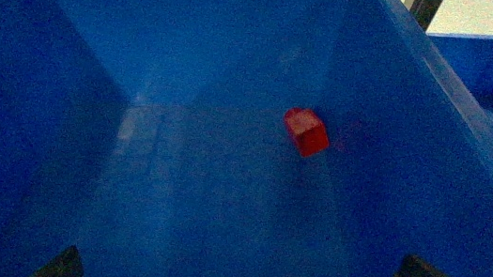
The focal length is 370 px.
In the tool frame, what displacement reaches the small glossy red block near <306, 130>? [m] Right: 0.095 metres, down: 0.089 metres, forward: 0.294 metres.
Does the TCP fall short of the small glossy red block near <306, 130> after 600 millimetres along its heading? No.
